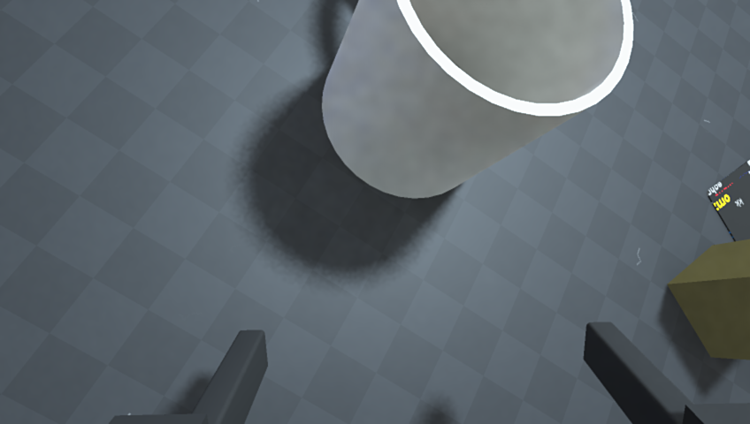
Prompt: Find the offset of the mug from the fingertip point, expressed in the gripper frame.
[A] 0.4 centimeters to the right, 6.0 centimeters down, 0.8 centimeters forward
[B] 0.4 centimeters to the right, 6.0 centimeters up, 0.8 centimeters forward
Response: [B]

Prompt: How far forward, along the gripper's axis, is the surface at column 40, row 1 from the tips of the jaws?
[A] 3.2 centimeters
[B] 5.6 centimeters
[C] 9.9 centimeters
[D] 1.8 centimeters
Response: [B]

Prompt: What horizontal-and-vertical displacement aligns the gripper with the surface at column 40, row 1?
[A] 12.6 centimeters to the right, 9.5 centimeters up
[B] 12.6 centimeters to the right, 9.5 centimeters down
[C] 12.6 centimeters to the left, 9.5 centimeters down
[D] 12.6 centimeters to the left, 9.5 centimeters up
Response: [D]

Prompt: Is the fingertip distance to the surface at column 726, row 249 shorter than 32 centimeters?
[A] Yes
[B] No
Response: [A]

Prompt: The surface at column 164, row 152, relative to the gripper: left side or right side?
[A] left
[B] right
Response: [A]

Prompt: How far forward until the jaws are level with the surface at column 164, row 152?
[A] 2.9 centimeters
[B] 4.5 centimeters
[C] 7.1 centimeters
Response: [B]

